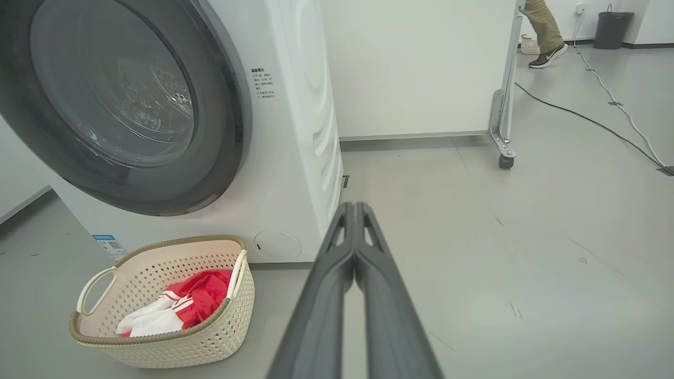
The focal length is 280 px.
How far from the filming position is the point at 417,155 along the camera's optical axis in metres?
1.119

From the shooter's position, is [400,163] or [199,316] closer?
[199,316]

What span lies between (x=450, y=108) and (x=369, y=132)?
0.310m

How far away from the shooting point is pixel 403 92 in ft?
3.310

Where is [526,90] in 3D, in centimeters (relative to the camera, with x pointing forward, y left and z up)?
(154.9, -106.3, 55.3)

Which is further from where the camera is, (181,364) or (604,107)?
(604,107)

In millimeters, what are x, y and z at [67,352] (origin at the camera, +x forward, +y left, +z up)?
(567, 590, -355)

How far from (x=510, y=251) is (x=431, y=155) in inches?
21.28

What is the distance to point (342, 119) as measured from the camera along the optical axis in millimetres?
1105

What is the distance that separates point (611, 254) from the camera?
0.579 metres

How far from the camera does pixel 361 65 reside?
97.4 cm

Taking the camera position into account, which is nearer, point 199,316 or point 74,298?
point 199,316

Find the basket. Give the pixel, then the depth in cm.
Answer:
(170, 345), 44.9 cm

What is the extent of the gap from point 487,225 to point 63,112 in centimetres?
95.2

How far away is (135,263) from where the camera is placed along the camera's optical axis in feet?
1.954

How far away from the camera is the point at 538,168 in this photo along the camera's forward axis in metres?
0.905

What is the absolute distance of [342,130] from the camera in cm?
113.3

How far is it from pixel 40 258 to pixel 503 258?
1.380 meters
